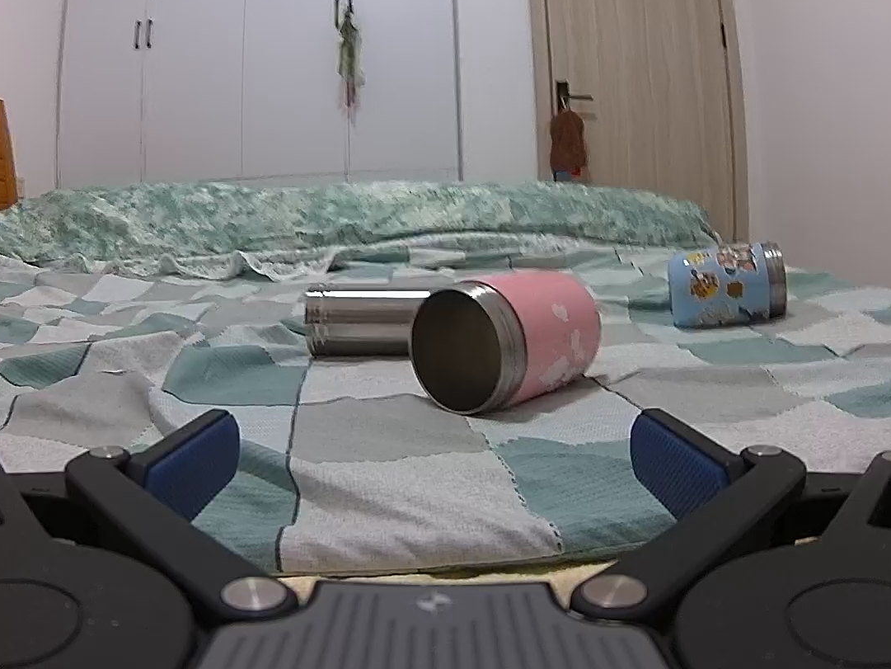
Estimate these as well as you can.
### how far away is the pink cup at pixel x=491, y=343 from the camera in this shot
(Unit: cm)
roughly 34.0 centimetres

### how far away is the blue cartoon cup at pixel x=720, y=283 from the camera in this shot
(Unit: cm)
roughly 54.7 centimetres

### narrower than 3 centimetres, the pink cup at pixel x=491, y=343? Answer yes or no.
no

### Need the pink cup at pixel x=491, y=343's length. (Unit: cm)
roughly 12.7 centimetres

